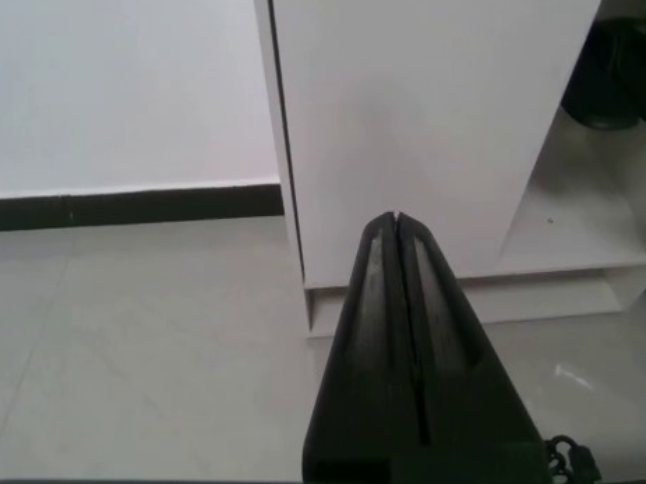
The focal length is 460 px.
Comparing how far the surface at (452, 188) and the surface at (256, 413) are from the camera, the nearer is the surface at (452, 188).
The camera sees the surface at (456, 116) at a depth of 32.1 cm.
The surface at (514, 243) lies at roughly 48.7 cm from the camera.
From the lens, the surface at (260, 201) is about 63.7 cm away.
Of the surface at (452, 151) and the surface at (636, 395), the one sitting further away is the surface at (636, 395).
